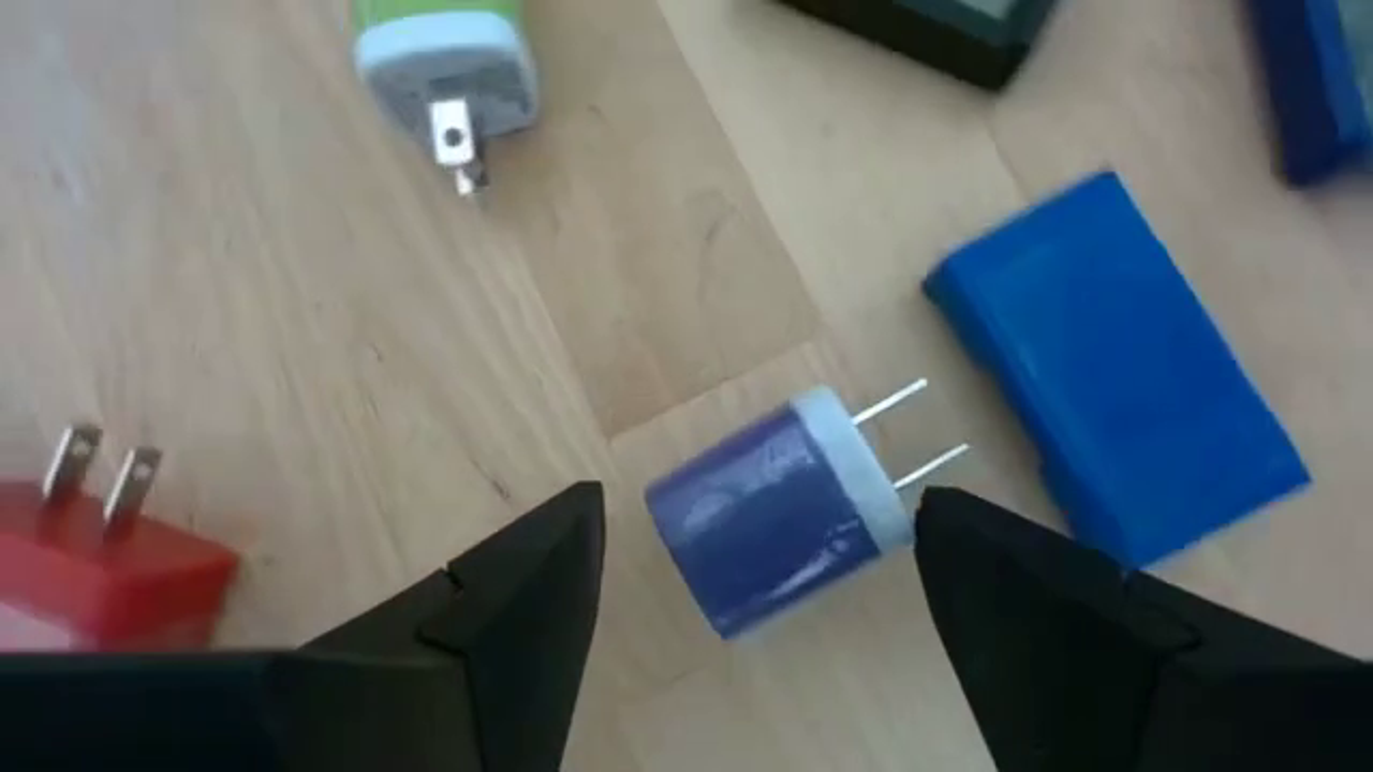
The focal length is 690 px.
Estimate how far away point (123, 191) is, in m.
0.14
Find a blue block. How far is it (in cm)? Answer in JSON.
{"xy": [1065, 299], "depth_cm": 11.3}
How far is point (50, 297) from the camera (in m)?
0.14
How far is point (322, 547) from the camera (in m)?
0.13
